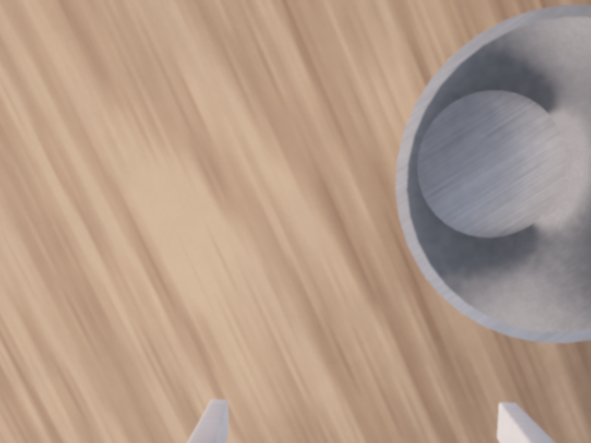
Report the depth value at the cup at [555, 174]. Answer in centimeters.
22.8 centimeters
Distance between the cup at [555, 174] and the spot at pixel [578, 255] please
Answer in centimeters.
4.2 centimeters
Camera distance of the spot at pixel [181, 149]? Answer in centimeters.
23.8 centimeters
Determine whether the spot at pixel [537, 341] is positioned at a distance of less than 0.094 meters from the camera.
no
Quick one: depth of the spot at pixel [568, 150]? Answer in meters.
0.224 meters
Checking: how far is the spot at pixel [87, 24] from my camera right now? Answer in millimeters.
233 millimeters
